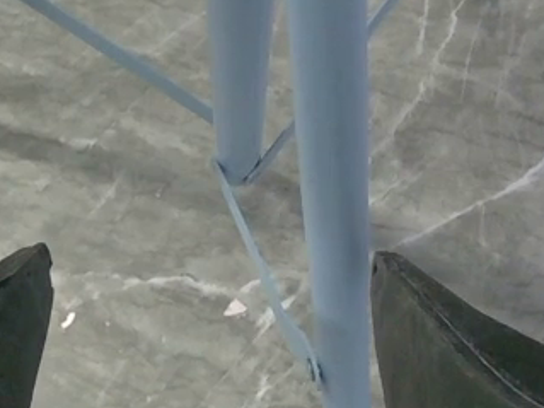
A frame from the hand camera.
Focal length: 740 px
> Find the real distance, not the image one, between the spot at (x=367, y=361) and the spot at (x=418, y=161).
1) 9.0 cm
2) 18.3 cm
2
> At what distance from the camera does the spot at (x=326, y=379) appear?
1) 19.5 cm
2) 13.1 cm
1
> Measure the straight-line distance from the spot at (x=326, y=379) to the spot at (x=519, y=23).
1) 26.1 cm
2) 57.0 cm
1
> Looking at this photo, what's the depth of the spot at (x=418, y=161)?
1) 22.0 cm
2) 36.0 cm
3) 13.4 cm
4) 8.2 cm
2
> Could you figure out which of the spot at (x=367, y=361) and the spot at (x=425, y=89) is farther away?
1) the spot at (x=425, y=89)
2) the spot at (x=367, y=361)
1
